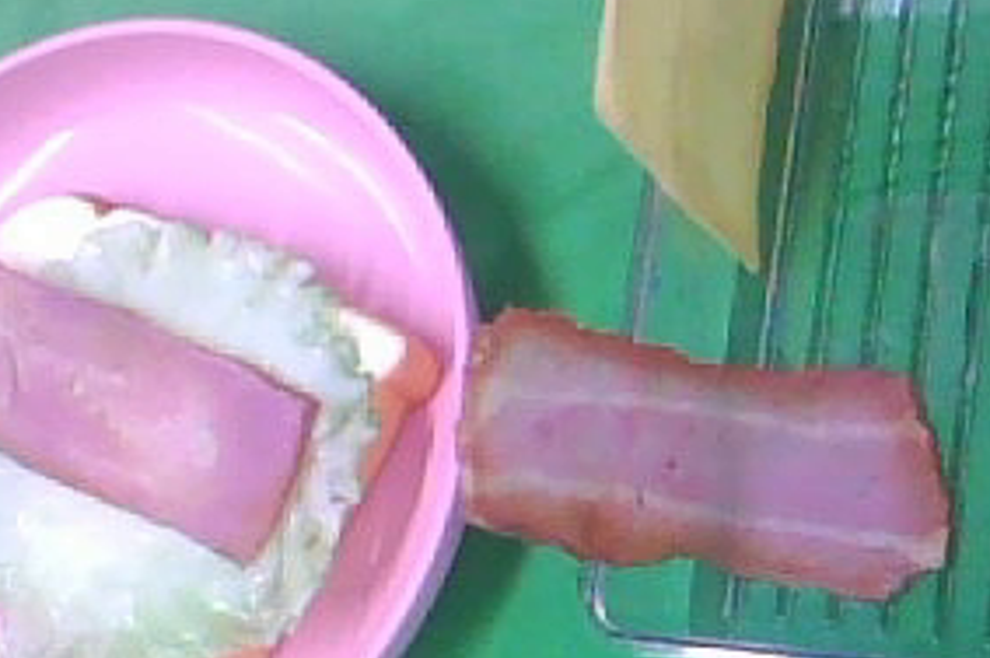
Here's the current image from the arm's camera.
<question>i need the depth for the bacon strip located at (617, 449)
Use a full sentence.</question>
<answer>Judging by eye, the bacon strip located at (617, 449) is 0.338 metres from the camera.</answer>
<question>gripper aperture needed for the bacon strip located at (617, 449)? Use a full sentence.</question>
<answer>The true width of the bacon strip located at (617, 449) is 0.040 metres.</answer>
